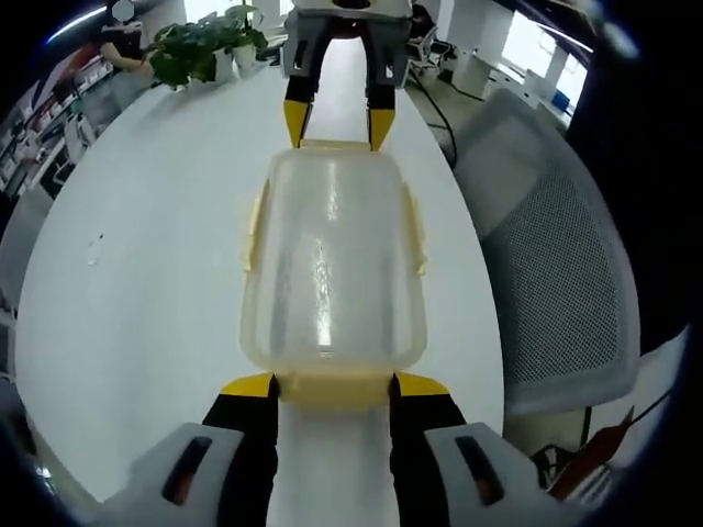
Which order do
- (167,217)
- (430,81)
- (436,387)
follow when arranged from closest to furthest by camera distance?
(436,387), (167,217), (430,81)

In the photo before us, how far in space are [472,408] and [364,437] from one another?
0.375ft

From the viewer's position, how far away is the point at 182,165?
301 millimetres

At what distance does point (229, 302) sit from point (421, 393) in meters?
0.20

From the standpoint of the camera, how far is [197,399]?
166 mm

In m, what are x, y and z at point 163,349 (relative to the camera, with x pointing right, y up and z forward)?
(-0.195, -0.090, 0.181)

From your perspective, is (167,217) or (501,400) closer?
(501,400)

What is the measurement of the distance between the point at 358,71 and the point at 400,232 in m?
0.65

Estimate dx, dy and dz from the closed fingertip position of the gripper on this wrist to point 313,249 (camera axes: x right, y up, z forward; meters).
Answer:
(-0.021, 0.063, 0.054)

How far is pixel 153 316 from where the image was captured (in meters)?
0.20

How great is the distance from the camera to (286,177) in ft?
0.60

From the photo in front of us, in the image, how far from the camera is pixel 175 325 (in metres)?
0.19

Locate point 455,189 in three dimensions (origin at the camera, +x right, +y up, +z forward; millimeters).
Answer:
(166, 114, 307)

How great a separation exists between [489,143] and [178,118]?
0.70 m

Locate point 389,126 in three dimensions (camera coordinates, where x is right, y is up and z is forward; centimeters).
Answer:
(3.7, 11.6, 16.7)

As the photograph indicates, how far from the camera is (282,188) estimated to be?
7.11 inches

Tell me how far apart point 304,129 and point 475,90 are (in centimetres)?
394.1

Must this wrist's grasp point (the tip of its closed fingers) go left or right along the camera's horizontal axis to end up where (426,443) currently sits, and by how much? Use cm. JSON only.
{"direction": "right", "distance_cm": 2.8}

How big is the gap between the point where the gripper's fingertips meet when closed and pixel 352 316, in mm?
47

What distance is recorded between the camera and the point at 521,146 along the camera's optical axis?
234mm

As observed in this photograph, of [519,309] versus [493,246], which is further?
[493,246]

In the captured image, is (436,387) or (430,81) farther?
(430,81)

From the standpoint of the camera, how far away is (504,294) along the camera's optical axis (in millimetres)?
255

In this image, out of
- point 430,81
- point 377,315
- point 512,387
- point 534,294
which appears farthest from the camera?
point 430,81

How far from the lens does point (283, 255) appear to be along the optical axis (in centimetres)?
17.3

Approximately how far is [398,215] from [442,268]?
3.73 inches

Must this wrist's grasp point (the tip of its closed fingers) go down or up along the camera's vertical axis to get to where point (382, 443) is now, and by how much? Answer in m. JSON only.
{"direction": "down", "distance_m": 0.109}
